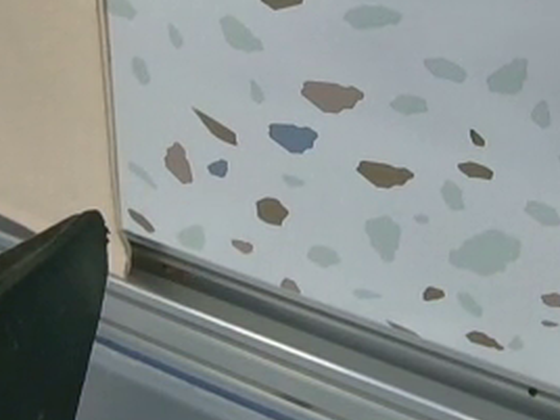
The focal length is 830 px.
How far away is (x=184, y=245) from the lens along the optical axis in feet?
1.138

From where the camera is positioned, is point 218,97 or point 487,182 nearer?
point 487,182

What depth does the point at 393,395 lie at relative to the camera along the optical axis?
0.346 meters

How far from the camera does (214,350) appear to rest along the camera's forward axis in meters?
0.399

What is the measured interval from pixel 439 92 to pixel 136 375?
11.71 inches

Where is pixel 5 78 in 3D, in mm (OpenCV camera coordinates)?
(-106, -51, 322)

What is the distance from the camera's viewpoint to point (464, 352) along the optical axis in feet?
0.988

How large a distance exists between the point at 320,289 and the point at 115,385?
0.214 m

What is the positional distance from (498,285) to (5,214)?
0.248 m

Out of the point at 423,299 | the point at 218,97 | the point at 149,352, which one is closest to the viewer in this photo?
the point at 218,97

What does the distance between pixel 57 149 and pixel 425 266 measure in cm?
15.8

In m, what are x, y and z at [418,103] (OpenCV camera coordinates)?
(0.039, -0.030, 0.228)

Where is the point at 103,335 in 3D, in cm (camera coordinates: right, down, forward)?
(-9.2, 6.5, 45.1)

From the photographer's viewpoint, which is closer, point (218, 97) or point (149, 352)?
point (218, 97)

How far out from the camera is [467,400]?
12.81 inches

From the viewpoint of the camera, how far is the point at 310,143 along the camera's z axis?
263 millimetres

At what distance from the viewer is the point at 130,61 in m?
0.279

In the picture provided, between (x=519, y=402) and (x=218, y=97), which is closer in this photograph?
(x=218, y=97)

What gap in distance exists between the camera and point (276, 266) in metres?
0.323

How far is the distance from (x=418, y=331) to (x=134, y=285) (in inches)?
5.77

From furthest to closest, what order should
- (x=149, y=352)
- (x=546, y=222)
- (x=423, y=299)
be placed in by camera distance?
(x=149, y=352), (x=423, y=299), (x=546, y=222)

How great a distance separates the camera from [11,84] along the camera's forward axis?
32.2 cm

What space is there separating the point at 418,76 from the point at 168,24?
84 millimetres
